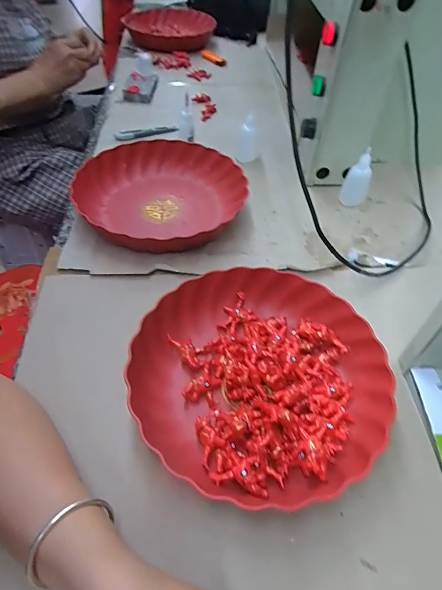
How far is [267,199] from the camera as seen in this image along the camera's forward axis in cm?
63.6

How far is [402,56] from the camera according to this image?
534 mm

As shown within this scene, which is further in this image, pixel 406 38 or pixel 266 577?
pixel 406 38

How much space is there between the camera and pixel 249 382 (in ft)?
1.206

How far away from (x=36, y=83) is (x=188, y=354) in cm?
53.8

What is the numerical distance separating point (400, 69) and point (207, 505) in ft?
1.977

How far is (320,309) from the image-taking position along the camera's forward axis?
0.446 m

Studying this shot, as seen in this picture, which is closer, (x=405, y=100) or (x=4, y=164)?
(x=405, y=100)

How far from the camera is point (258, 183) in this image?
66.7cm

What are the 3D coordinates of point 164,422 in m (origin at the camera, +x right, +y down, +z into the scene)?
(-0.052, 0.120, 0.364)

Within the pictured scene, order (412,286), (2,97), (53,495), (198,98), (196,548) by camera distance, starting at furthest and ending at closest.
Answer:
(198,98)
(2,97)
(412,286)
(196,548)
(53,495)

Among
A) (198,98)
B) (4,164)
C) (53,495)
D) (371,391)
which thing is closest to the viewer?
(53,495)

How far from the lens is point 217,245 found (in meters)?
0.539

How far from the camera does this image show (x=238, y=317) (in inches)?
17.43

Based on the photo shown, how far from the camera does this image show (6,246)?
992 mm

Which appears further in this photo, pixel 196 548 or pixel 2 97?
pixel 2 97

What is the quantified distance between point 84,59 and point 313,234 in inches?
19.67

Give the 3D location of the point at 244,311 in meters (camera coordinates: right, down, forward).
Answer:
(0.027, 0.019, 0.448)

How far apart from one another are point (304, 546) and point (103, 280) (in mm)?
353

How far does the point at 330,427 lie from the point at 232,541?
4.87 inches

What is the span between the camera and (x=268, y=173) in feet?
2.243

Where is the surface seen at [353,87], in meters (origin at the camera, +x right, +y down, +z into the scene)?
(0.189, -0.297, 0.556)

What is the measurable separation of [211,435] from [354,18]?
20.99 inches
